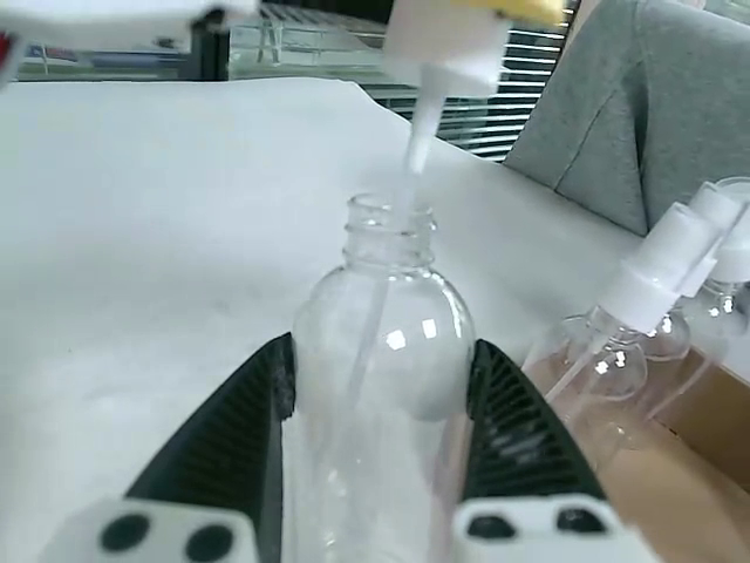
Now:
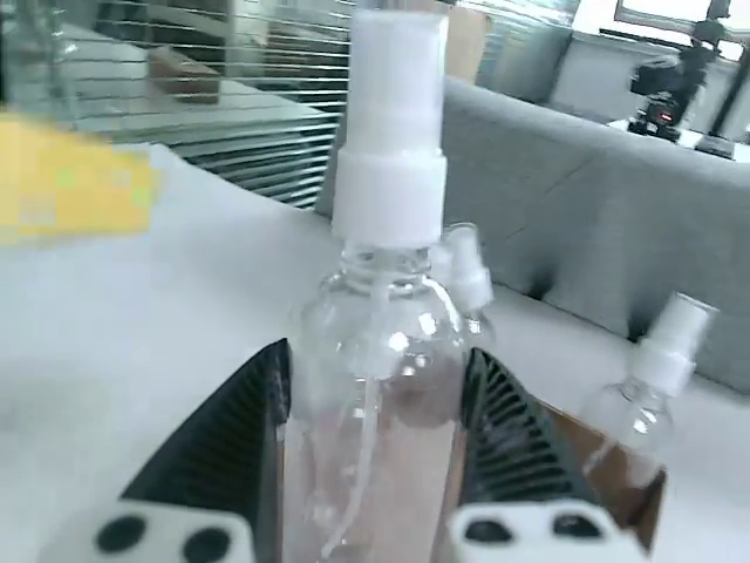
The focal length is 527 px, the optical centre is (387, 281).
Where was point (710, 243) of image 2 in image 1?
out of view
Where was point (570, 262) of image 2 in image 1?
out of view
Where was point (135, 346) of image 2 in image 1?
[324, 271]
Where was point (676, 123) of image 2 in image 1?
out of view
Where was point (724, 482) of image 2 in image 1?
out of view
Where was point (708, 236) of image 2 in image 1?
out of view
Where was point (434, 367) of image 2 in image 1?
moved
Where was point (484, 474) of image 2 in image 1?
on the gripper
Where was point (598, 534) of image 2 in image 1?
on the gripper
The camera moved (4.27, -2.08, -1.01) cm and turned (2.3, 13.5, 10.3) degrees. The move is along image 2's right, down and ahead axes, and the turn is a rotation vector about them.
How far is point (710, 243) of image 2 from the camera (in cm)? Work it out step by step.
Same point in image 1: out of view, so can't triangulate
Depth by eye: about 38.9 cm
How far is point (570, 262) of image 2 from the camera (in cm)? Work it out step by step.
Same point in image 1: out of view, so can't triangulate
Depth by eye: about 44.8 cm
